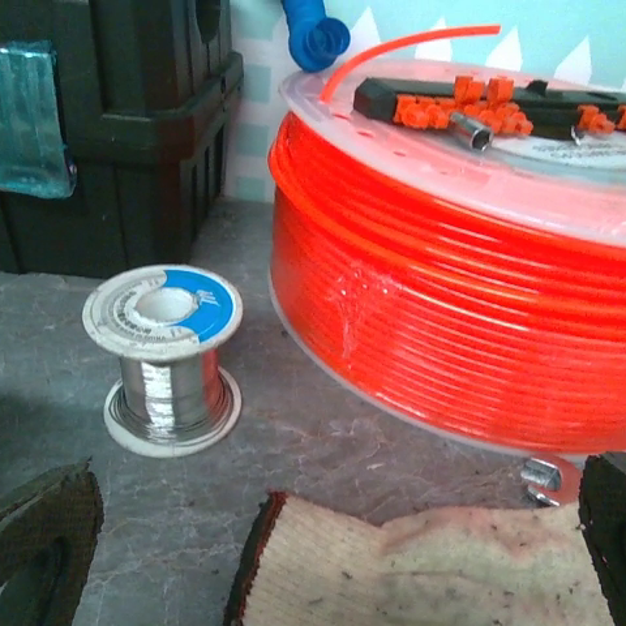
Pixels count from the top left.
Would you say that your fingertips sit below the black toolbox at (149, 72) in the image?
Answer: Yes
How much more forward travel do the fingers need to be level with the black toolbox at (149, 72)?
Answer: 200 millimeters
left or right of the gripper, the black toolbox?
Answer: Left
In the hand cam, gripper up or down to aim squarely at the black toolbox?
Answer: Up
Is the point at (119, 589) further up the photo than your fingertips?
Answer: No
